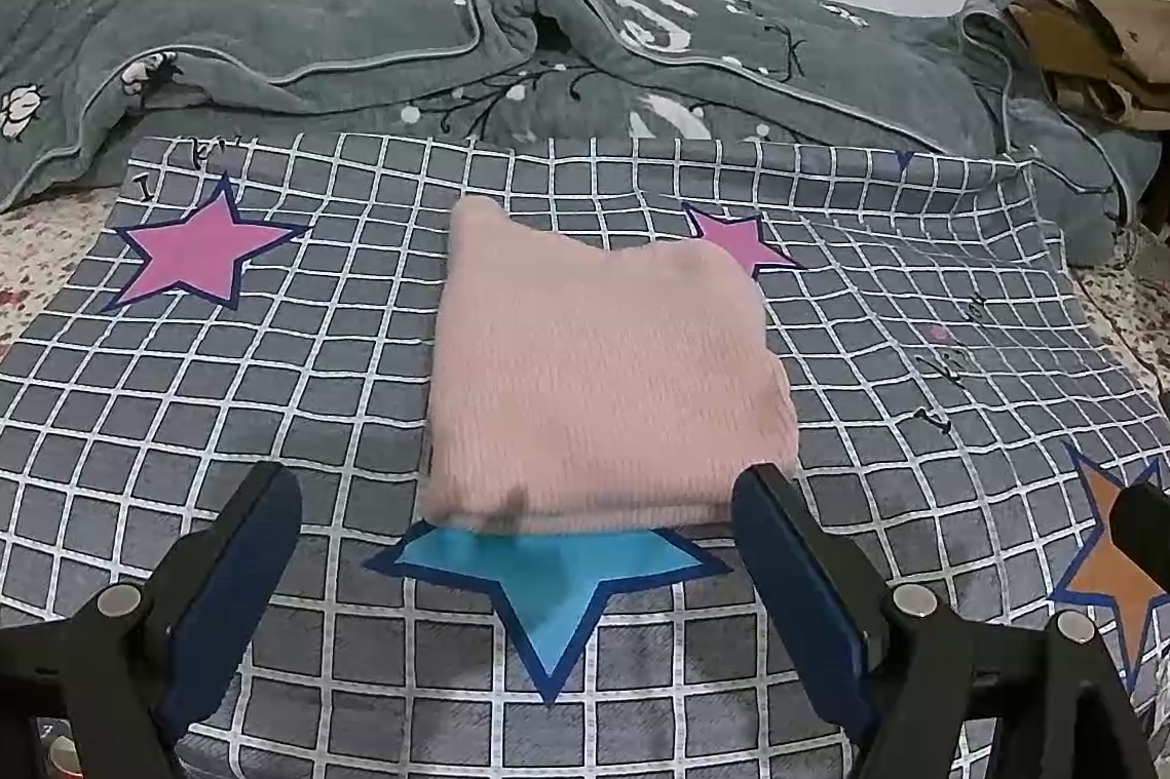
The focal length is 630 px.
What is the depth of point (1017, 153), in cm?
56.8
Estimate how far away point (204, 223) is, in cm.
51.5
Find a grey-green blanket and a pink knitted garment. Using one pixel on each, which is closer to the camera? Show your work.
Grey-green blanket: pixel (424, 51), depth ≈ 62.0 cm
Pink knitted garment: pixel (599, 369), depth ≈ 33.1 cm
Depths: 33.1 < 62.0
Answer: pink knitted garment
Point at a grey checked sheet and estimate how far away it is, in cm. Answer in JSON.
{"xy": [342, 616], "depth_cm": 26.8}
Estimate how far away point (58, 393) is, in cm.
34.2
